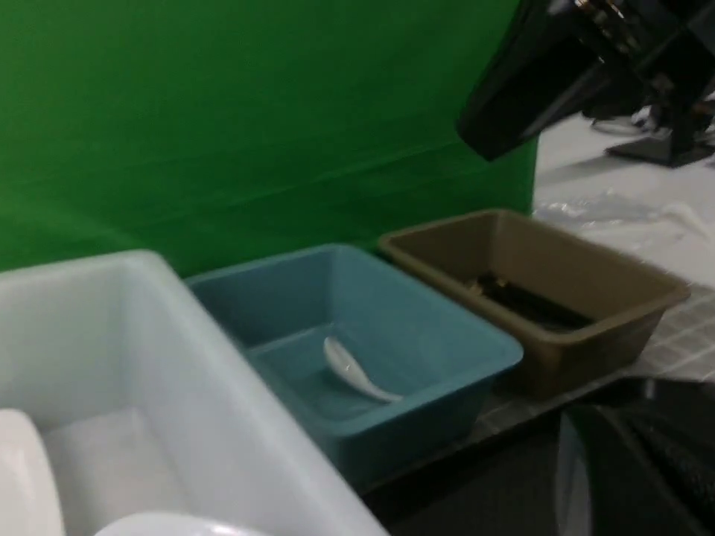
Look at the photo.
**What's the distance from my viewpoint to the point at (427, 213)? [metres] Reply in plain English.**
Roughly 0.882 m.

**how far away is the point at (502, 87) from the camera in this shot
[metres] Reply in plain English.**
0.295 m.

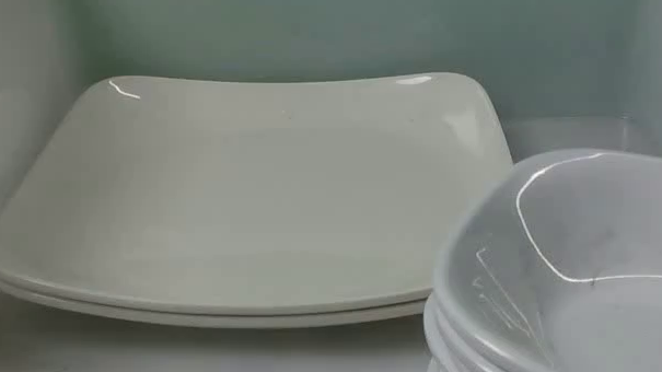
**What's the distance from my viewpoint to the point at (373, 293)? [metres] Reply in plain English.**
Roughly 0.393 m.

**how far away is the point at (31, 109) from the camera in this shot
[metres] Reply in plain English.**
0.517 m.

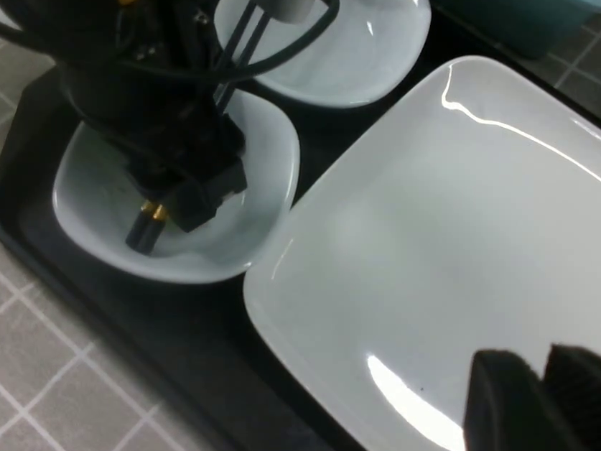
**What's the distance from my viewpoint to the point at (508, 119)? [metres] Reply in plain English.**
Roughly 0.402 m.

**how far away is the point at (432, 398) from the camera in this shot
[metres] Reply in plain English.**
0.336 m.

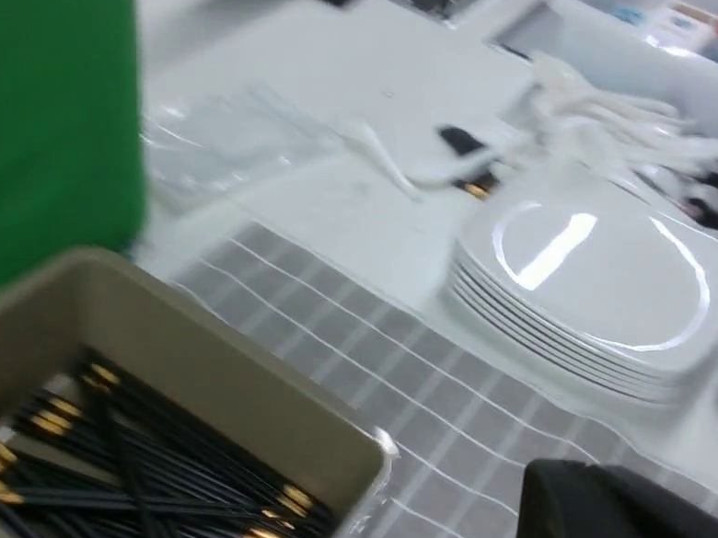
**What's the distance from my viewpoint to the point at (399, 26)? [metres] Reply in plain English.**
Roughly 1.203 m.

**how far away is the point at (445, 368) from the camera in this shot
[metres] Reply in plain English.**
0.739 m.

